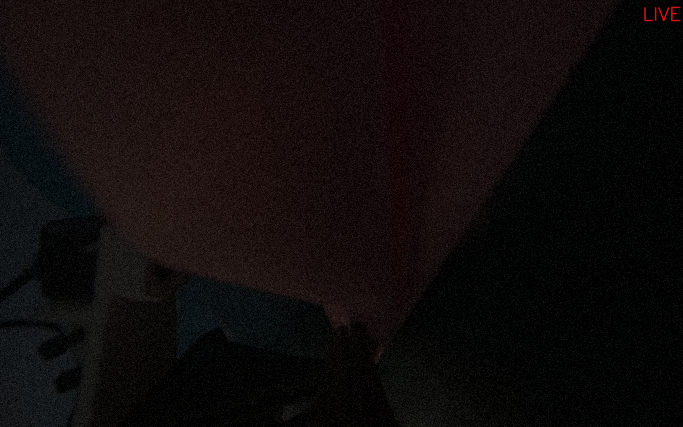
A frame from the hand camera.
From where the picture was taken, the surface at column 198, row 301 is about 70 centimeters away.
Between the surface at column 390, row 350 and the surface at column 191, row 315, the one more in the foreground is the surface at column 390, row 350.
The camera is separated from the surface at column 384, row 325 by 9 centimeters.
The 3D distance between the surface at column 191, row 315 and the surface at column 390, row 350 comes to 77 centimeters.
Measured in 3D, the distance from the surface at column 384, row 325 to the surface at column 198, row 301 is 77 centimeters.
